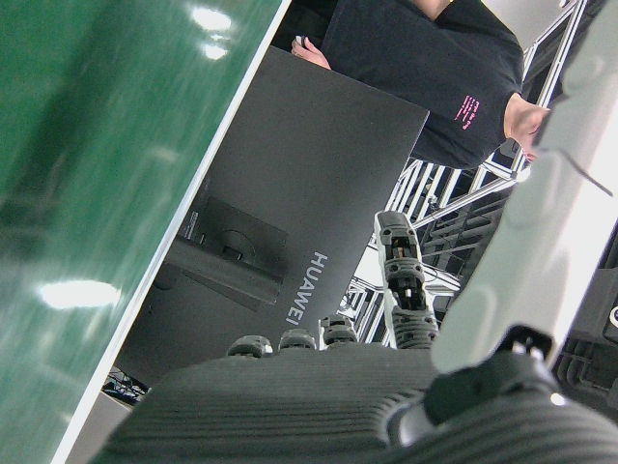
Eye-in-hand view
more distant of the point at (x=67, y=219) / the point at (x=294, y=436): point at (x=67, y=219)
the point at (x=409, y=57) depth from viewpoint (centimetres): 140.1
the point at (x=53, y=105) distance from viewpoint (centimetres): 9.2
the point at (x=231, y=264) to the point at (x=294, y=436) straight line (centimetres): 47.5
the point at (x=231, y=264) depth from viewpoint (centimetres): 53.7
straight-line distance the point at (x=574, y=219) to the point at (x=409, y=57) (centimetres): 146.7
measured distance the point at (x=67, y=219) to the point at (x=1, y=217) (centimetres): 2.7
